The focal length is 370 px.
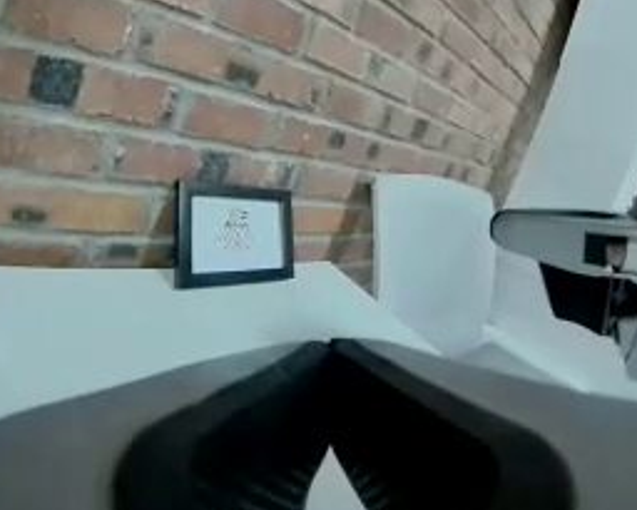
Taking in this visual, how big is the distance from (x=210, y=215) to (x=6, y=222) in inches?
8.02

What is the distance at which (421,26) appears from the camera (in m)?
0.480

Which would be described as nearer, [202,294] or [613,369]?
[202,294]

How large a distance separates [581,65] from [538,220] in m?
0.805

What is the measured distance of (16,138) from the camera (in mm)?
263

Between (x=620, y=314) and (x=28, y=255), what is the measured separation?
499mm

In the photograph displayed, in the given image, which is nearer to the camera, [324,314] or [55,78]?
[55,78]

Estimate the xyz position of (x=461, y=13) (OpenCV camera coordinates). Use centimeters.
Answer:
(24.6, -39.9, 52.1)

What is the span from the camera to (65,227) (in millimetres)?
336

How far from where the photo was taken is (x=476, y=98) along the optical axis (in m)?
0.683

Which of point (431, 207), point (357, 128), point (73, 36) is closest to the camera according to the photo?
point (73, 36)

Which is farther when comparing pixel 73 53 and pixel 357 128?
pixel 357 128

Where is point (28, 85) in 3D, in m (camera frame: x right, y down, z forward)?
(-0.244, -0.127, 0.246)

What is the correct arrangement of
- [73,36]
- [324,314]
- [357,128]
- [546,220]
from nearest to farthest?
[546,220] < [73,36] < [324,314] < [357,128]

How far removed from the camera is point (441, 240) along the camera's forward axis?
69.4cm

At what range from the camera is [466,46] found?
0.575m

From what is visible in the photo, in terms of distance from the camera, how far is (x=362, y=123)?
1.686 feet

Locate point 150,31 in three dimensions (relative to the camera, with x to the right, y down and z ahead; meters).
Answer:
(-0.154, -0.193, 0.280)

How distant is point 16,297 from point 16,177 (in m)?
0.104

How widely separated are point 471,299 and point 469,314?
0.117ft

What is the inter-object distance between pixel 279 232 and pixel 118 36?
289 millimetres

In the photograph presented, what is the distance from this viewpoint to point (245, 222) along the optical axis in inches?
17.19

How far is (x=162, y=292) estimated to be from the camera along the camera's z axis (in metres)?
0.373
